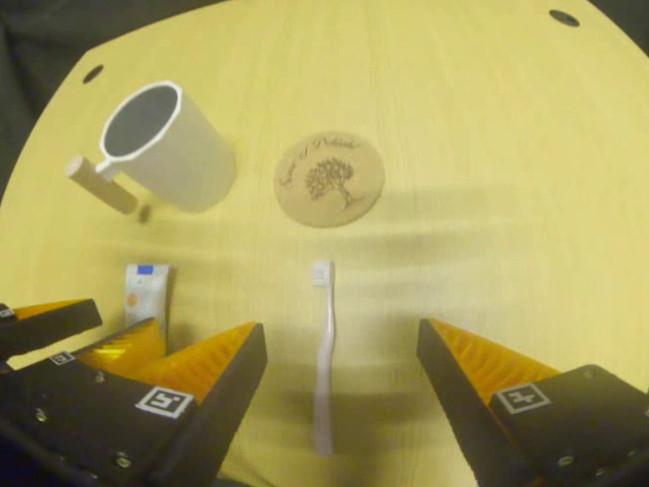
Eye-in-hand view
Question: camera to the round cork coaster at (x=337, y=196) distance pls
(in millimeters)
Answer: about 242 millimeters

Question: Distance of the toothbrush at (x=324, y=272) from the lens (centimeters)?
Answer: about 21.2 centimeters

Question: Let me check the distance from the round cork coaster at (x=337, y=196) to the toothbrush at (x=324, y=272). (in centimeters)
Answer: about 6.6 centimeters

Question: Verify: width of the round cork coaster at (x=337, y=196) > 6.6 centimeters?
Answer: yes

